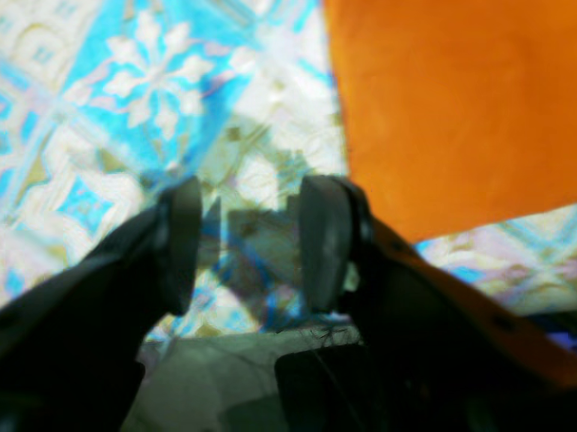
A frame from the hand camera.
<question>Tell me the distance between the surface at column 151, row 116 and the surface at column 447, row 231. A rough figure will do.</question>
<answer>Approx. 17 cm.</answer>
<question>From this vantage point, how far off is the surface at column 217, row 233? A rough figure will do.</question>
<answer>Approx. 18 cm.</answer>
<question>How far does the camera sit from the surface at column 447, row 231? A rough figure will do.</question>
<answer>Approx. 17 cm.</answer>
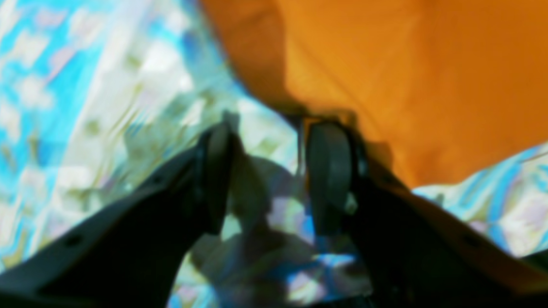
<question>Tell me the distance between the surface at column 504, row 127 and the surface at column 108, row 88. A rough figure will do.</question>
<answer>Approx. 16 cm.</answer>
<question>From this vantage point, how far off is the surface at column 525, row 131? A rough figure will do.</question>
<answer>Approx. 11 cm.</answer>
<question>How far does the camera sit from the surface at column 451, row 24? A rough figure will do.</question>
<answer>Approx. 10 cm.</answer>
